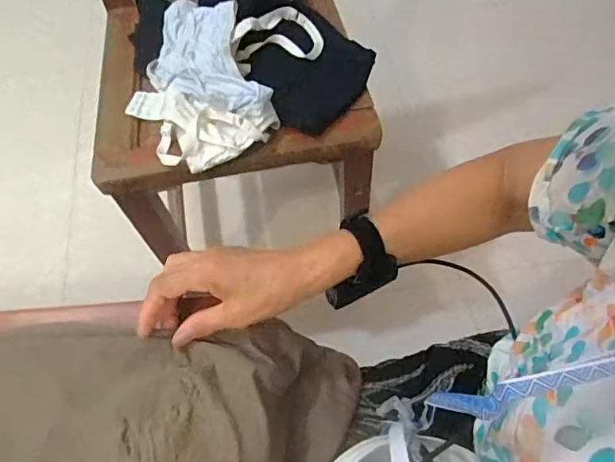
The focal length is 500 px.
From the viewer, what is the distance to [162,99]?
66.7 cm

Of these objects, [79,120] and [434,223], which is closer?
[434,223]

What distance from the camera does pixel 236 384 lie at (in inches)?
15.90

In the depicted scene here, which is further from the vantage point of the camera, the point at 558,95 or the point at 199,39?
the point at 558,95

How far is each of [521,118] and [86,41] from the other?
1.120m

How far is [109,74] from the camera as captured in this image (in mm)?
689

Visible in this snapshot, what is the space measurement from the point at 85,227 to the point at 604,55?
5.692 ft

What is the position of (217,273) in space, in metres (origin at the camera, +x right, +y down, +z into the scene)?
(-0.071, 0.033, 0.393)

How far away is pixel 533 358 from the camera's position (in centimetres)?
33.9

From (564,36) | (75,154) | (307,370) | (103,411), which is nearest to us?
(103,411)

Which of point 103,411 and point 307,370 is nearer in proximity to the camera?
point 103,411

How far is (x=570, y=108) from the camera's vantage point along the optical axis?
1.195 m

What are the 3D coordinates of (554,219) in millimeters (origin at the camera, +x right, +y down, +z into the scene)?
(170, -8, 340)

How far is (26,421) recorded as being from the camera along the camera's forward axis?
40.7 centimetres

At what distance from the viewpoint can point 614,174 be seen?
0.284 metres

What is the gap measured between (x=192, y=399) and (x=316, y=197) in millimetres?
703

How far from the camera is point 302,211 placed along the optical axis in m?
1.070

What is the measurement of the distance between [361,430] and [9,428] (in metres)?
0.292

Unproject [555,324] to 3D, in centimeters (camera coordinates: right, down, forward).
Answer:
(16.5, 6.2, 32.8)

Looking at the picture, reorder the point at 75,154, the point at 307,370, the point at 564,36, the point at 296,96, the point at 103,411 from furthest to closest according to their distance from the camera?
1. the point at 564,36
2. the point at 75,154
3. the point at 296,96
4. the point at 307,370
5. the point at 103,411

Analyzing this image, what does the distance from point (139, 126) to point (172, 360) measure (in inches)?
14.99

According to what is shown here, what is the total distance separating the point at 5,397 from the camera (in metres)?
0.415

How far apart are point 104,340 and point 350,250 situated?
0.220 m
